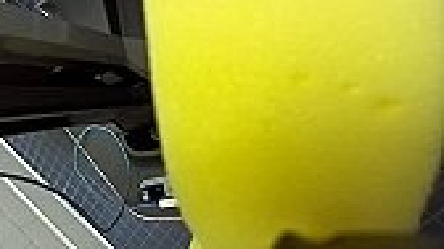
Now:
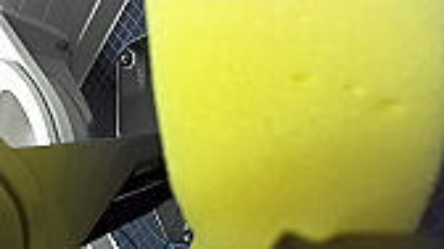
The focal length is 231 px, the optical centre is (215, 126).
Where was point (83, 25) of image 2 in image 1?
out of view
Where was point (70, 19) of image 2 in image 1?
out of view
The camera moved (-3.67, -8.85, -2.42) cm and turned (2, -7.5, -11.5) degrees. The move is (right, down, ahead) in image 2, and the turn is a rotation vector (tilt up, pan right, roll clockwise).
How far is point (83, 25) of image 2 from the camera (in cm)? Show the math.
Same point in image 1: out of view, so can't triangulate
Depth by eye ≈ 90.8 cm
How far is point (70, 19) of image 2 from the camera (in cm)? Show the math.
Same point in image 1: out of view, so can't triangulate
Depth by eye ≈ 85.2 cm
